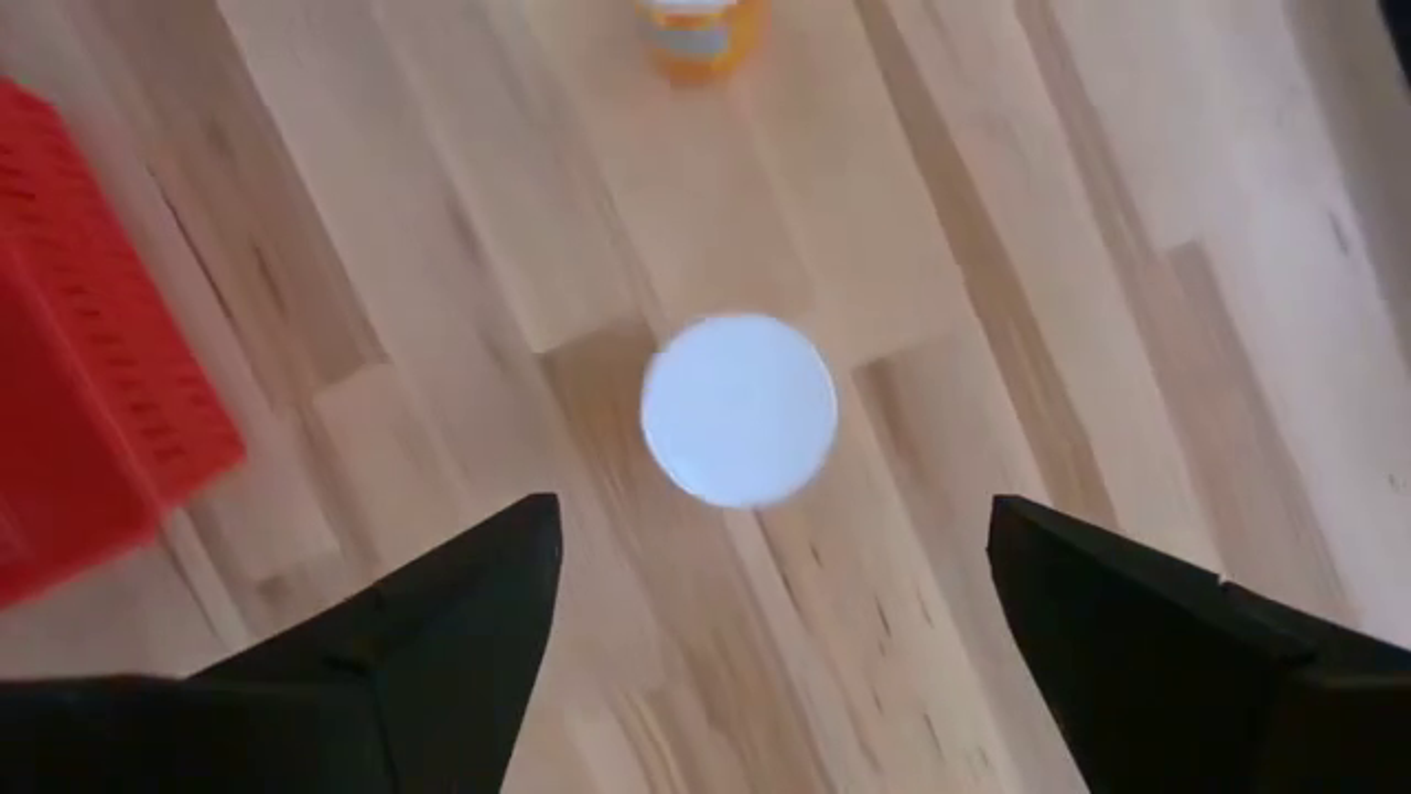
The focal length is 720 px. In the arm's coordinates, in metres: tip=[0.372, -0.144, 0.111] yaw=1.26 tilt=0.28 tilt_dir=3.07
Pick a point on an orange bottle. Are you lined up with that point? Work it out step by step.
Orange bottle: at (702, 31)
Spot straight below the gripper: (778, 459)
Gap right in the image: about -0.020 m
Gap up in the image: about 0.104 m
Image right, in the arm's axes = (cos(yaw), sin(yaw)) = (cos(1.26), sin(1.26)) = (0.306, 0.952)
Image up, in the arm's axes = (-sin(yaw), cos(yaw)) = (-0.952, 0.306)
Move = gap right * image right + gap up * image up = -0.020 * (0.306, 0.952) + 0.104 * (-0.952, 0.306) = (-0.105, 0.013) m
Target = tip + move = (0.372, -0.144) + (-0.105, 0.013) = (0.267, -0.131) m
Length of the move = sqrt((-0.105)^2 + 0.013^2) = 0.106 m
Lined up (within 0.02 m)? 0.106 >= 0.02, so no
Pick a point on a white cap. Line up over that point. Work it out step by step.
White cap: at (737, 393)
Spot straight below the gripper: (778, 459)
Gap right in the image: about -0.009 m
Gap up in the image: about 0.015 m
Image right, in the arm's axes = (cos(yaw), sin(yaw)) = (cos(1.26), sin(1.26)) = (0.306, 0.952)
Image up, in the arm's axes = (-sin(yaw), cos(yaw)) = (-0.952, 0.306)
Move = gap right * image right + gap up * image up = -0.009 * (0.306, 0.952) + 0.015 * (-0.952, 0.306) = (-0.017, -0.004) m
Target = tip + move = (0.372, -0.144) + (-0.017, -0.004) = (0.355, -0.148) m
Length of the move = sqrt((-0.017)^2 + (-0.004)^2) = 0.017 m
Lined up already (within 0.02 m)? 0.017 < 0.02, so yes
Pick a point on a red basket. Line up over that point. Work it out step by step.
Red basket: at (120, 433)
Spot straight below the gripper: (778, 459)
Gap right in the image: about -0.167 m
Gap up in the image: about 0.002 m
Image right, in the arm's axes = (cos(yaw), sin(yaw)) = (cos(1.26), sin(1.26)) = (0.306, 0.952)
Image up, in the arm's axes = (-sin(yaw), cos(yaw)) = (-0.952, 0.306)
Move = gap right * image right + gap up * image up = -0.167 * (0.306, 0.952) + 0.002 * (-0.952, 0.306) = (-0.053, -0.158) m
Target = tip + move = (0.372, -0.144) + (-0.053, -0.158) = (0.319, -0.302) m
Length of the move = sqrt((-0.053)^2 + (-0.158)^2) = 0.167 m
Lined up already (within 0.02 m)? 0.167 >= 0.02, so no
